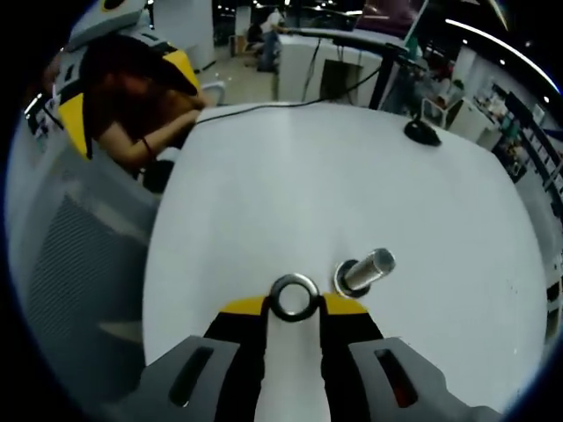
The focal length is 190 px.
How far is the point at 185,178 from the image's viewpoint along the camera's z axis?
0.709 ft

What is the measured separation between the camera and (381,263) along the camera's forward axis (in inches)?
3.92

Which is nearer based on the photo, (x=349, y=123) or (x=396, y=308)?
(x=396, y=308)

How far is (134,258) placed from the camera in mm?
154

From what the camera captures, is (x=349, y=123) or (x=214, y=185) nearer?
(x=214, y=185)

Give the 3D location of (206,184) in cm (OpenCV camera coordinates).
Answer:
(-9.9, -3.8, 21.2)

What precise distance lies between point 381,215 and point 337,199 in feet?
0.185

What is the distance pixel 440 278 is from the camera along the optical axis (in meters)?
0.156

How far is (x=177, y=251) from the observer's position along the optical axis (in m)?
0.165

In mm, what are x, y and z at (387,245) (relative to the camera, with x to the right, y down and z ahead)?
(107, 33, 178)

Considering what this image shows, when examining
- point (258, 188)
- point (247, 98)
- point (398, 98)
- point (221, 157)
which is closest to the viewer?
point (258, 188)

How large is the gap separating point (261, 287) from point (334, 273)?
0.210 feet

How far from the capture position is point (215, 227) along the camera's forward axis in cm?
18.2

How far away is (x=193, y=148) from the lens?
0.250 m

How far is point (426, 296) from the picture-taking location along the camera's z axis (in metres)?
0.146

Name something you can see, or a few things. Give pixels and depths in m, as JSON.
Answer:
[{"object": "washer", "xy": [277, 295], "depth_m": 0.126}, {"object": "bolt", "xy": [366, 268], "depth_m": 0.107}]

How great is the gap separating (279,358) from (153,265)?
152 millimetres

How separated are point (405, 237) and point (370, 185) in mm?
79
